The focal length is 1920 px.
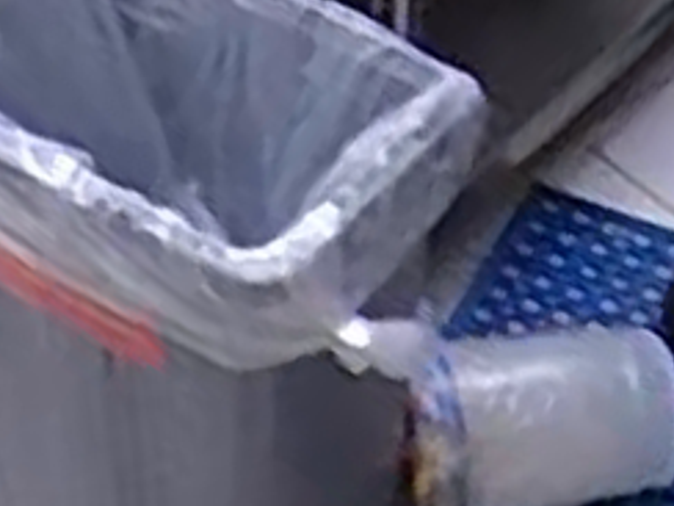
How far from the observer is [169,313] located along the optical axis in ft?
4.020

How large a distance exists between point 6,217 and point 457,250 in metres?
0.690

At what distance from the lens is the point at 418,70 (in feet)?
4.312

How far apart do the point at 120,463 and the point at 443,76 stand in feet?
1.739

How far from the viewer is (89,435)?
1.659 meters

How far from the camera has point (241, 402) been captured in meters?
1.649

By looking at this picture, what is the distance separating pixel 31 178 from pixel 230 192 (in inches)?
11.52

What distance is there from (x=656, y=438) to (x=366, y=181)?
51.6 centimetres

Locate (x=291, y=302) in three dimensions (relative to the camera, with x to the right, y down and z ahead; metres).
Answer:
(-0.027, 0.030, 1.164)

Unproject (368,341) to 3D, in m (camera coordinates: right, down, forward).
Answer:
(0.020, 0.055, 1.210)

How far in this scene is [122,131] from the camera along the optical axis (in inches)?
55.42

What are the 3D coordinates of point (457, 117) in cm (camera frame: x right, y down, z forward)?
(7.9, -8.9, 125.3)

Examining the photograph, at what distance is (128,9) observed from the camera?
1440 mm

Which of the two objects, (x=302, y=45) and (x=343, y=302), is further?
(x=302, y=45)

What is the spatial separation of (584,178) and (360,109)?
0.799 m

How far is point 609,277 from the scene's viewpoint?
6.410 feet

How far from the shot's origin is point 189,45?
1443mm

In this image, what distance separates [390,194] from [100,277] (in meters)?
0.193

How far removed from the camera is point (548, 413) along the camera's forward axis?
1576 mm
